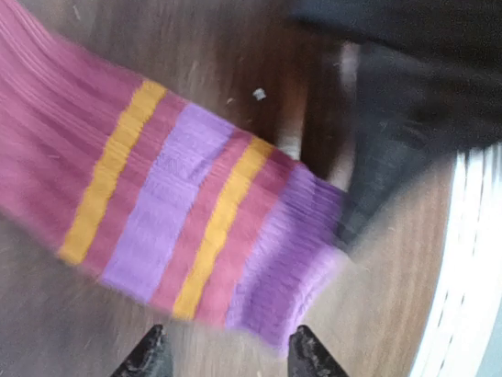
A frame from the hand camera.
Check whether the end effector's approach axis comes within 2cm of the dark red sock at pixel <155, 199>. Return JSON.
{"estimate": false}
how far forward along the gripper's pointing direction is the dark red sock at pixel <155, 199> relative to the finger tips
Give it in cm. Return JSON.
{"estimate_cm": 4.9}
